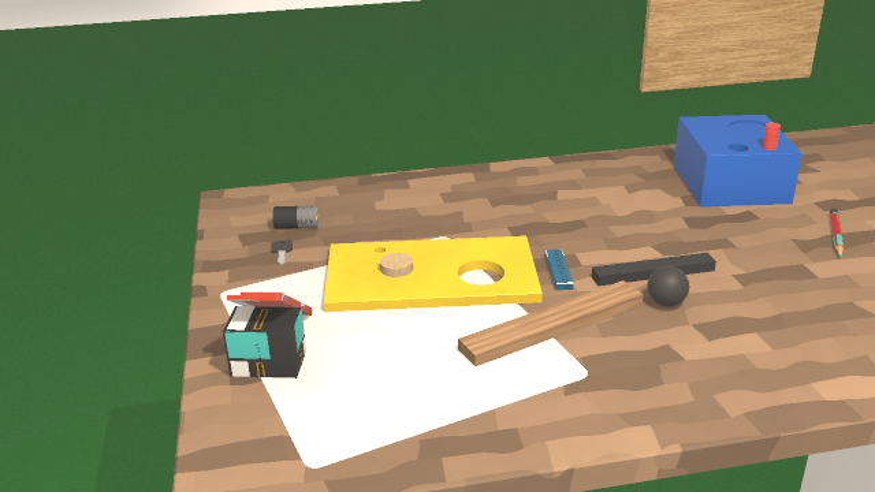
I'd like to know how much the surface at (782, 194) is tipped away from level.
~90°

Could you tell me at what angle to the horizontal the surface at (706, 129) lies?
~0°

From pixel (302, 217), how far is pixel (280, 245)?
~4.5 centimeters

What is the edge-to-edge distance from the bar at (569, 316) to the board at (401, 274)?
~2.5 centimeters

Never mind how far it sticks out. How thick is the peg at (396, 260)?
~3.4 centimeters

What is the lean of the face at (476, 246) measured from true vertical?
~90°

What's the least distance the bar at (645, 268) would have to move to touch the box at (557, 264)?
~2.3 centimeters

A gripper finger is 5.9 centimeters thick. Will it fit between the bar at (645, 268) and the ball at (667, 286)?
No

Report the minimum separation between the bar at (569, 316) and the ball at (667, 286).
~0.5 centimeters

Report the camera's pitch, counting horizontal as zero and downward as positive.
~29°

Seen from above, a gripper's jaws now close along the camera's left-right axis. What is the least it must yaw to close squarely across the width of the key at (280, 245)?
~7°

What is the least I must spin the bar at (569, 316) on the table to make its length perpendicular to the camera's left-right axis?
~61°

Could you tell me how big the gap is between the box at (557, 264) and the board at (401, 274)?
~1.7 centimeters

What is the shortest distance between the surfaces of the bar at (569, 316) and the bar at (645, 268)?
~1.5 centimeters

